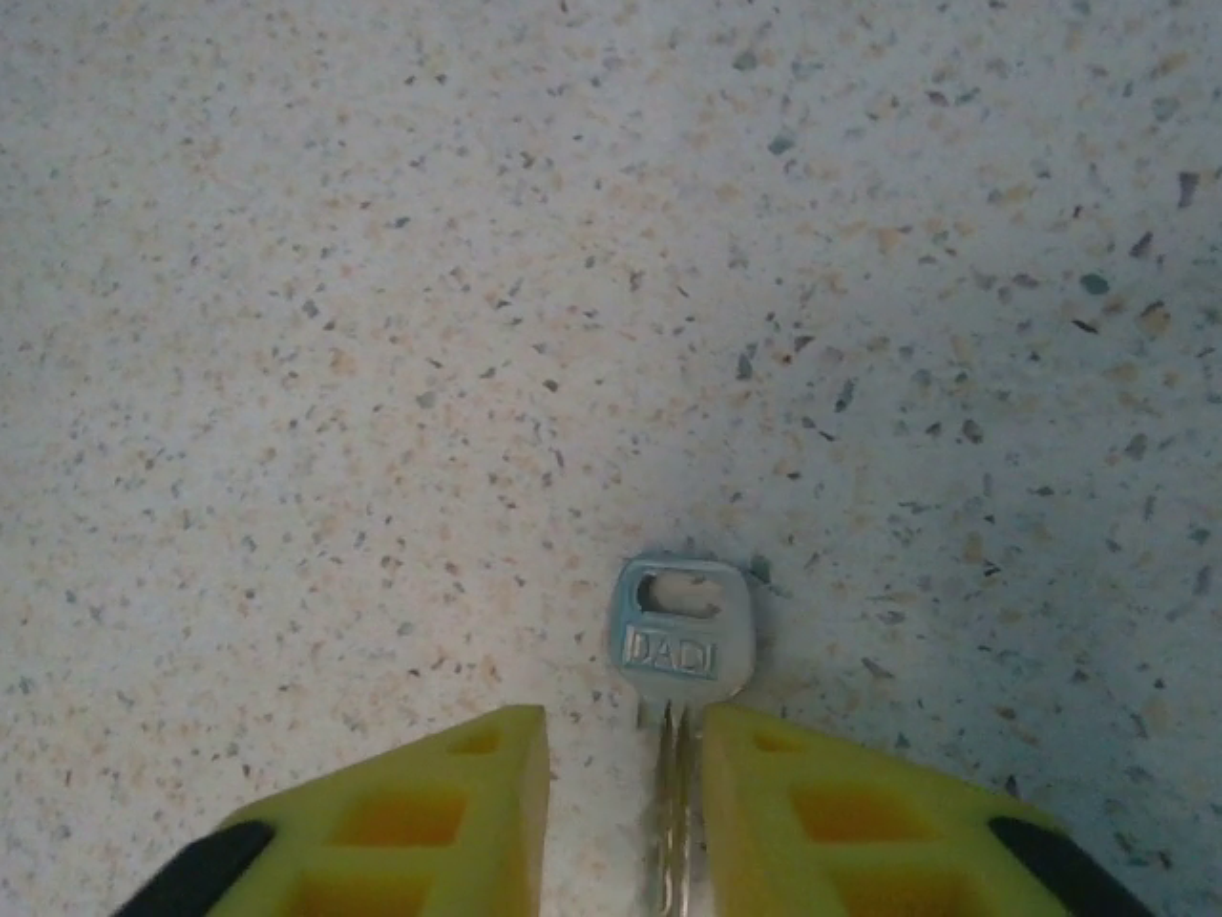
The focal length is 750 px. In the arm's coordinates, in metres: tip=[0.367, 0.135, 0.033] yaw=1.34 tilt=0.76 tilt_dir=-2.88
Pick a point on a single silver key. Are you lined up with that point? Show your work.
Single silver key: at (682, 640)
Spot straight below the gripper: (684, 721)
Error right in the picture ≈ -0.001 m
Error up in the picture ≈ 0.012 m
Picture right, in the arm's axes = (cos(yaw), sin(yaw)) = (cos(1.34), sin(1.34)) = (0.229, 0.973)
Picture up, in the arm's axes = (-sin(yaw), cos(yaw)) = (-0.973, 0.229)
Move = error right × picture right + error up × picture up = -0.001 × (0.229, 0.973) + 0.012 × (-0.973, 0.229) = (-0.012, 0.002) m
New position = tip + move = (0.367, 0.135) + (-0.012, 0.002) = (0.355, 0.137) m
Distance to move = √((-0.012)² + 0.002²) = 0.012 m
Lined up (within 0.02 m)? 0.012 < 0.02, so yes
